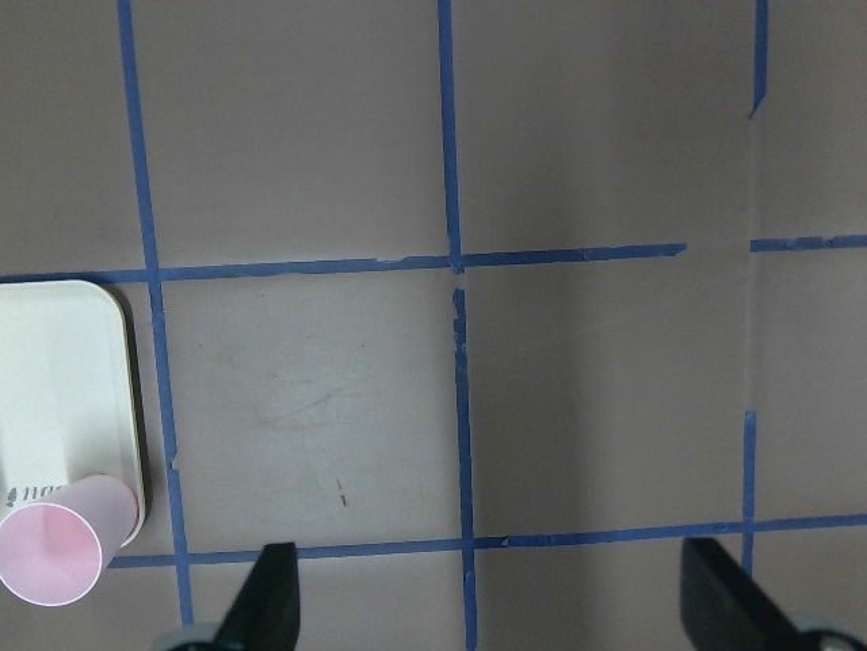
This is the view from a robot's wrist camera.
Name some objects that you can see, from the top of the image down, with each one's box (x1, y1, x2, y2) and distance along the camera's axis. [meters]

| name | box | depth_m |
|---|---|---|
| white plastic tray | [0, 281, 145, 545] | 0.509 |
| pink cup | [0, 475, 138, 606] | 0.479 |

